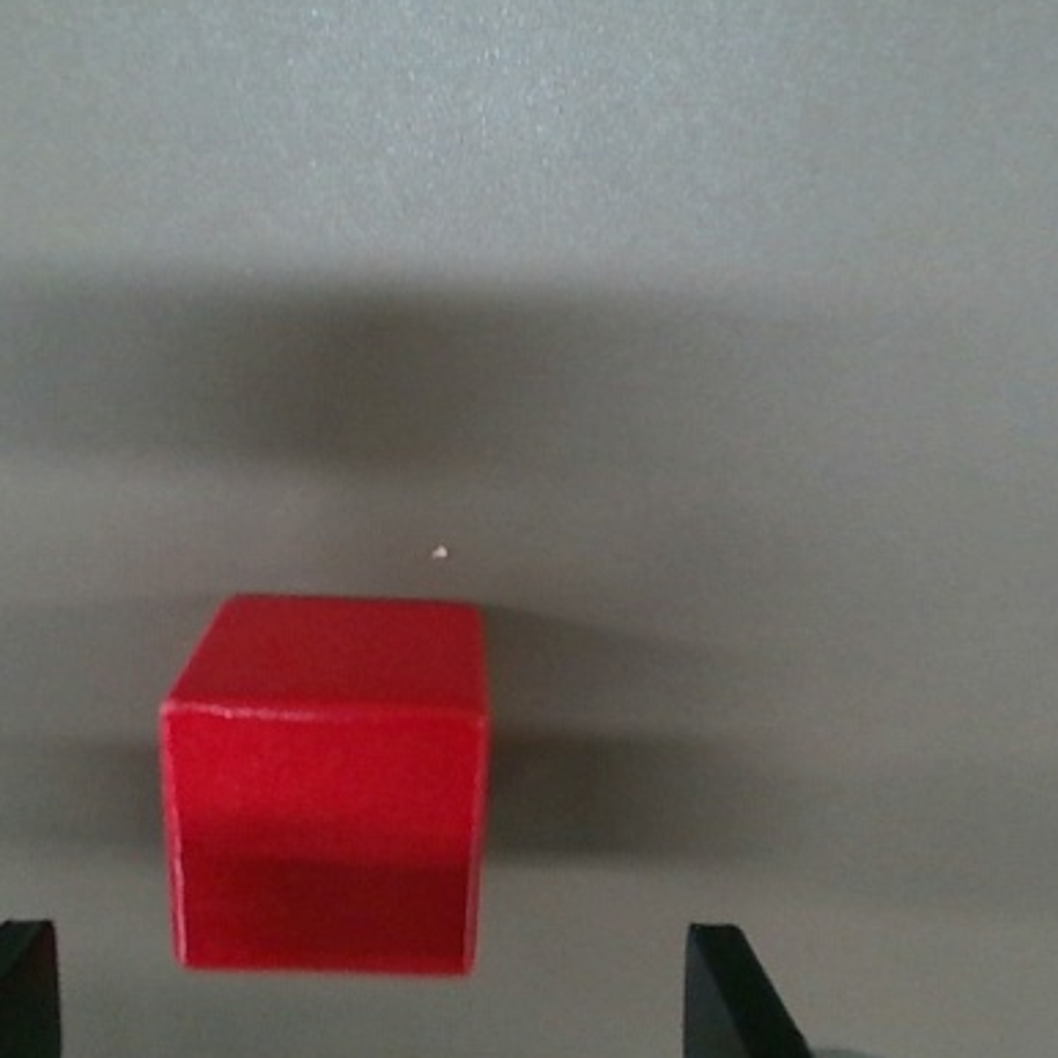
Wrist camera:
**How much is the width of the red block? Use a full sentence.**
A gripper closing on the red block needs an opening of about 0.048 m.

**i need the depth for the red block
Use a full sentence.**
The depth of the red block is 0.158 m.

